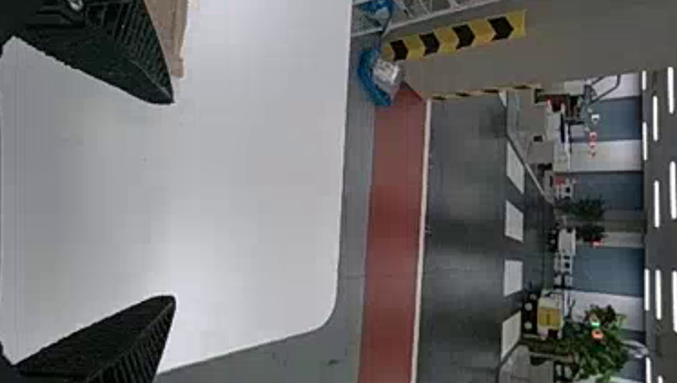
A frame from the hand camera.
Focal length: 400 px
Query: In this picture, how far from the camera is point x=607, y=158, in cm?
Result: 1135.4 centimetres
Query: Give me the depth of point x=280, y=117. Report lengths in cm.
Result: 38.2 centimetres
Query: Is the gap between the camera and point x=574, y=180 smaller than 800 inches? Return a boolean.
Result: True
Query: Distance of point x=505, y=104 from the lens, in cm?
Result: 610.2 centimetres
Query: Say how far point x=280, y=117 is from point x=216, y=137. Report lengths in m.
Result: 0.083 metres
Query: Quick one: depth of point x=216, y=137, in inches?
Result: 12.4 inches
